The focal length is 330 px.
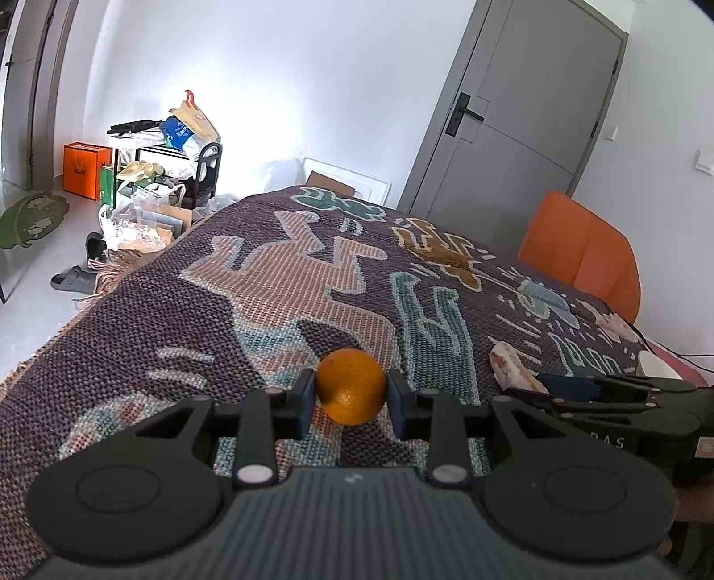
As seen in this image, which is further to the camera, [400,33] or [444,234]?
[400,33]

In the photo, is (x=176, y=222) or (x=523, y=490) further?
(x=176, y=222)

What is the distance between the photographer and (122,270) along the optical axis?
0.695ft

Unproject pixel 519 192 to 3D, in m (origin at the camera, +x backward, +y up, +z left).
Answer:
(-1.534, 0.563, -0.865)

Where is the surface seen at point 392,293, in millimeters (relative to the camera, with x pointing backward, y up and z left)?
(-281, 6, -32)

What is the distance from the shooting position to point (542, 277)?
0.481 metres

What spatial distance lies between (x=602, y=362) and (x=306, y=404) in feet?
1.239

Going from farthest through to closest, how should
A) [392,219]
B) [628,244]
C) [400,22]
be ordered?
1. [400,22]
2. [628,244]
3. [392,219]

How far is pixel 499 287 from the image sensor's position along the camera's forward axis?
1.220 feet

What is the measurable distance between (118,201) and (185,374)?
159.3 centimetres

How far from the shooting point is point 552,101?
1.250m

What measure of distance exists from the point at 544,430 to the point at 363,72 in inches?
65.84

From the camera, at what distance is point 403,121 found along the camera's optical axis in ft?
4.689

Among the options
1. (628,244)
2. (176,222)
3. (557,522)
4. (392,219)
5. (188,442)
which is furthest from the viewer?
(176,222)

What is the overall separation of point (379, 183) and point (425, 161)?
0.257m

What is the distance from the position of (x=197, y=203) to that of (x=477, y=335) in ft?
5.357

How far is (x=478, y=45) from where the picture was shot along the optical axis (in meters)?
1.170

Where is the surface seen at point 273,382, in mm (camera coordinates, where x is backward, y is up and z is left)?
(-166, -42, 42)

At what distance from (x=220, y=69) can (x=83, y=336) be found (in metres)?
1.796

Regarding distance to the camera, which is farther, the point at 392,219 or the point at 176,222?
the point at 176,222

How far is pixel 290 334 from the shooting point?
19.8 centimetres

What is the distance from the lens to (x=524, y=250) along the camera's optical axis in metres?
0.679

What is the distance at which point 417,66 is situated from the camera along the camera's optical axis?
1276 millimetres
